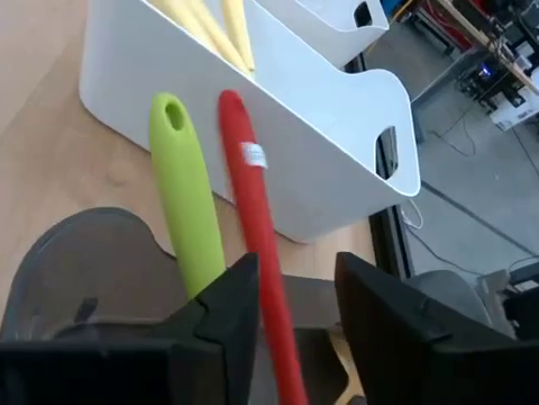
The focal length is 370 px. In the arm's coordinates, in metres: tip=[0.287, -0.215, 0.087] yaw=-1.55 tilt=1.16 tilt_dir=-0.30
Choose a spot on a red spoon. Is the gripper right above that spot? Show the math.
Red spoon: pixel (262, 225)
Where the gripper would land: (163, 352)
Error right in the image: about -0.003 m
Error up in the image: about 0.023 m
Image right, in the arm's axes = (cos(yaw), sin(yaw)) = (cos(-1.55), sin(-1.55)) = (0.021, -1.000)
Image up, in the arm's axes = (-sin(yaw), cos(yaw)) = (1.000, 0.021)
Move = error right * image right + error up * image up = -0.003 * (0.021, -1.000) + 0.023 * (1.000, 0.021) = (0.023, 0.003) m
Target = tip + move = (0.287, -0.215) + (0.023, 0.003) = (0.310, -0.212) m
Distance to move = sqrt(0.023^2 + 0.003^2) = 0.023 m
Lined up (within 0.02 m)? 0.023 >= 0.02, so no
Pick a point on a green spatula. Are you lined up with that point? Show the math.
Green spatula: pixel (186, 191)
Where the gripper would land: (163, 352)
Error right in the image: about -0.031 m (measured parallel to the ground, though from here the point appears right of the landing spot)
Error up in the image: about 0.026 m
Image right, in the arm's axes = (cos(yaw), sin(yaw)) = (cos(-1.55), sin(-1.55)) = (0.021, -1.000)
Image up, in the arm's axes = (-sin(yaw), cos(yaw)) = (1.000, 0.021)
Move = error right * image right + error up * image up = -0.031 * (0.021, -1.000) + 0.026 * (1.000, 0.021) = (0.025, 0.032) m
Target = tip + move = (0.287, -0.215) + (0.025, 0.032) = (0.312, -0.183) m
Distance to move = sqrt(0.025^2 + 0.032^2) = 0.041 m
Lined up (within 0.02 m)? 0.041 >= 0.02, so no
